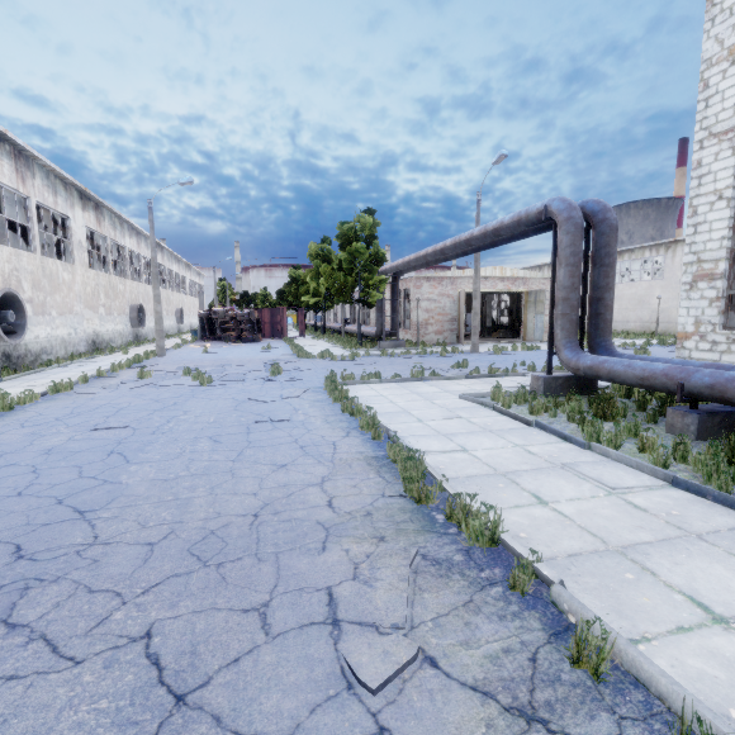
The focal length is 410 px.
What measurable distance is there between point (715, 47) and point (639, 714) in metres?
15.5

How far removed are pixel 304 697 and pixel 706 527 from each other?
455 cm

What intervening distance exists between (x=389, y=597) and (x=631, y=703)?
5.40 feet

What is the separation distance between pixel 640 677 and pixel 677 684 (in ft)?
0.69

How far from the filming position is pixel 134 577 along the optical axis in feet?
11.9

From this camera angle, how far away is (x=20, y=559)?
3.87m

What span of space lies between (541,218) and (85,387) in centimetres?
1535

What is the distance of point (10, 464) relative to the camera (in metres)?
6.40

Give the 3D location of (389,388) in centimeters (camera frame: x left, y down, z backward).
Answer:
(-68, 67, -1292)

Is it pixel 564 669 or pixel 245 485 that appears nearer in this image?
pixel 564 669

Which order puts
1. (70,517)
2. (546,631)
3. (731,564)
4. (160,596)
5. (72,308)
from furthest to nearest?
(72,308) → (70,517) → (731,564) → (160,596) → (546,631)

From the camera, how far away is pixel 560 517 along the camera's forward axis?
4.74m

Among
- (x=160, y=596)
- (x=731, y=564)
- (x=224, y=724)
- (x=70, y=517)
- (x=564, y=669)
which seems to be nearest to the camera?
(x=224, y=724)

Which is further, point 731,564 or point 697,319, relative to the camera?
point 697,319

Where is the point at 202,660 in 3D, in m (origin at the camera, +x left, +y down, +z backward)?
(1.14, 2.02, -2.75)

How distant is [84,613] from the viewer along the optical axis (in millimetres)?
3168

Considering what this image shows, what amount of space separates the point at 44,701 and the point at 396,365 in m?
16.6

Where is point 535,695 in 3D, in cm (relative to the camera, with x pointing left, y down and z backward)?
(-103, 202, -255)

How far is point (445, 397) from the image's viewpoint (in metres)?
11.5

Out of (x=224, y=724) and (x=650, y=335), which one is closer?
(x=224, y=724)

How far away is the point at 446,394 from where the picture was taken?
38.9ft

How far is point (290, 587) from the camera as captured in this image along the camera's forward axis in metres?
3.51

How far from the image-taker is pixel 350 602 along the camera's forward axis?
10.9 feet
